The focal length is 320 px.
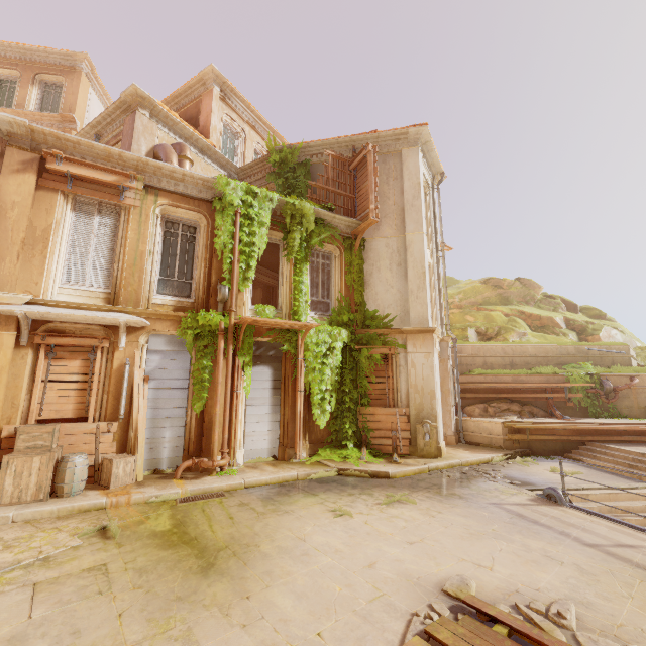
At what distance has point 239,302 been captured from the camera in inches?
423

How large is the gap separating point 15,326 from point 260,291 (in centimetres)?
1150

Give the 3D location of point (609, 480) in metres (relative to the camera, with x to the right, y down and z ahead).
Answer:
(8.12, 4.48, 9.16)

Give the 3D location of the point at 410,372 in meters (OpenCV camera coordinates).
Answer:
(3.20, 1.83, 11.83)

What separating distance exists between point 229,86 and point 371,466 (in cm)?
1796

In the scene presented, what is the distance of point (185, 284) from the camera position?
34.2 ft

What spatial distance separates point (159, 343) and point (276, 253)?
7.18 m

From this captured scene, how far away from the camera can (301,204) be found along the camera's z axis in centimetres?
1168

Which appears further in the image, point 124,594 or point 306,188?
point 306,188

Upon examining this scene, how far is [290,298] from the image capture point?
1169cm

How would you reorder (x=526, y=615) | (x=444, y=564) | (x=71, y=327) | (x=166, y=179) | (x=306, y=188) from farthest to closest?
1. (x=306, y=188)
2. (x=166, y=179)
3. (x=71, y=327)
4. (x=444, y=564)
5. (x=526, y=615)

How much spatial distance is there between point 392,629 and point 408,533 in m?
2.45

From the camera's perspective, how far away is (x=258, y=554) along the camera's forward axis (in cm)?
507

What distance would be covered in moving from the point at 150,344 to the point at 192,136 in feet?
31.6

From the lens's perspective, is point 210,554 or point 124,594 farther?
point 210,554

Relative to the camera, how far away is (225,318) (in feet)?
32.5

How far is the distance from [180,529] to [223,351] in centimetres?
499

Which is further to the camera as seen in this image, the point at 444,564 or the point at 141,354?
the point at 141,354

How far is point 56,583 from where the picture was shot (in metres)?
4.29

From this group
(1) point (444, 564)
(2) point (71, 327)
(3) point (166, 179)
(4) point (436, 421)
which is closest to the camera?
(1) point (444, 564)

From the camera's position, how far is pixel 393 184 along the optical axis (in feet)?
44.8

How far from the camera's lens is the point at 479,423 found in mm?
13328

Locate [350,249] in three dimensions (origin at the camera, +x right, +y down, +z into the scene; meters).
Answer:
(1.13, -2.99, 13.20)
